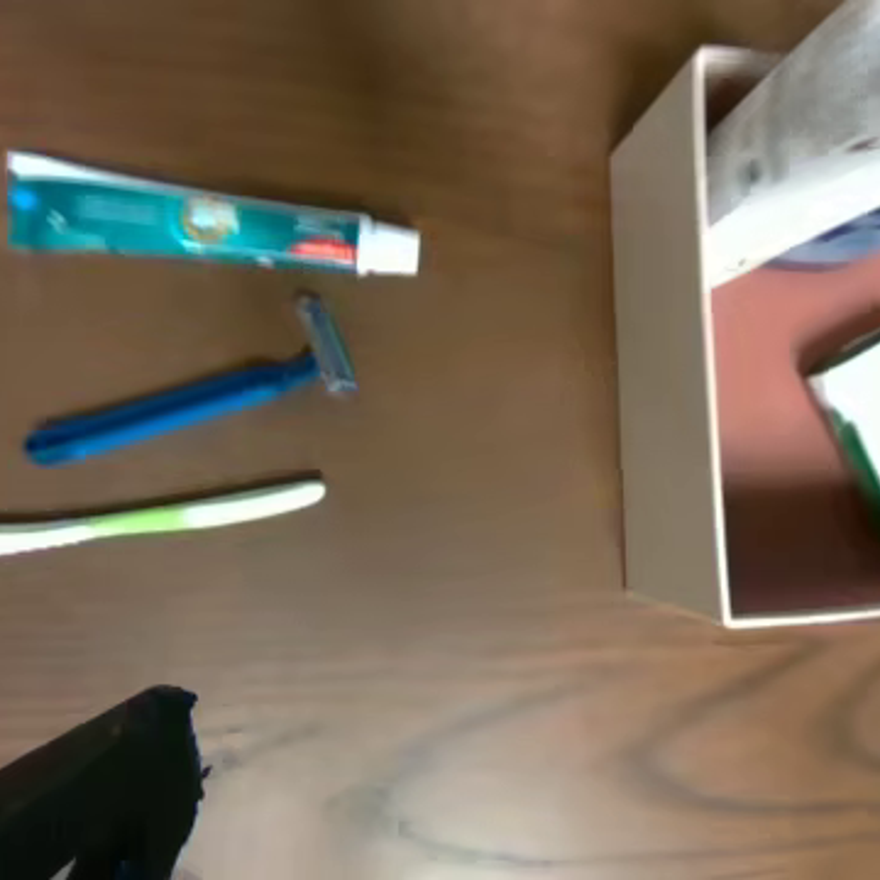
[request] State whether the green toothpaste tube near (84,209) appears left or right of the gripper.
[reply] Left
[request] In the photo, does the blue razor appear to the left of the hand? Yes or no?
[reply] Yes
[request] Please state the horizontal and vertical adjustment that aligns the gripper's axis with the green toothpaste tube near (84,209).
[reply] 17.1 cm to the left; 2.3 cm up
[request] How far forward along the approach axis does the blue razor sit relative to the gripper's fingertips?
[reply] 18.5 cm
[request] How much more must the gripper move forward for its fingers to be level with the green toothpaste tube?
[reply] 21.9 cm
